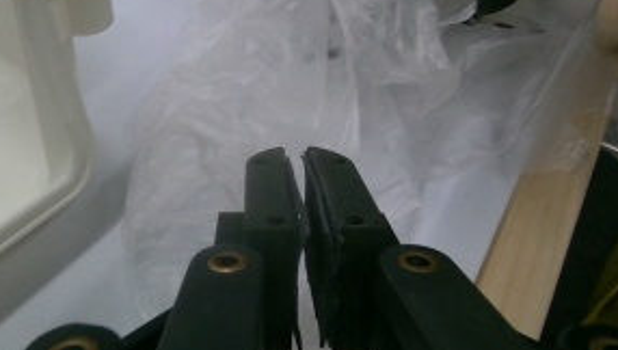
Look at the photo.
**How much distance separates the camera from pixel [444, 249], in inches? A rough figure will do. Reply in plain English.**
The depth of pixel [444, 249] is 7 in.

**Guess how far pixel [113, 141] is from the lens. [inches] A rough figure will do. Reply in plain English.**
Pixel [113, 141] is at a depth of 7 in.

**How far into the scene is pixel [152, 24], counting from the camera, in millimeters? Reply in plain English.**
From where the picture was taken, pixel [152, 24] is about 249 mm away.

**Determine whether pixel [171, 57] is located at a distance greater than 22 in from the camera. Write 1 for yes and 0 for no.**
0

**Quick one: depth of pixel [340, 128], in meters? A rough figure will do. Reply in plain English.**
From the lens, pixel [340, 128] is about 0.20 m away.

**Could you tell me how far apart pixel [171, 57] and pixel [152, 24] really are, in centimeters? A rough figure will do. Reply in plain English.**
From pixel [171, 57] to pixel [152, 24] it is 3 cm.

